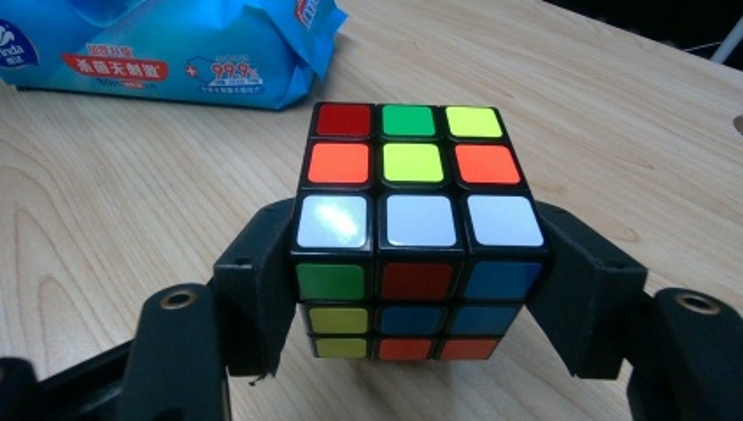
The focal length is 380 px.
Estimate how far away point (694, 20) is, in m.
1.57
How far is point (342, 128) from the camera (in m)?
0.09
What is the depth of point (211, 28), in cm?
20.2
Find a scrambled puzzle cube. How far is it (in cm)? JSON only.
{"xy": [421, 249], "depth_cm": 7.0}
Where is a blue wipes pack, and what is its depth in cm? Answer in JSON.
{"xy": [239, 53], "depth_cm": 21.3}
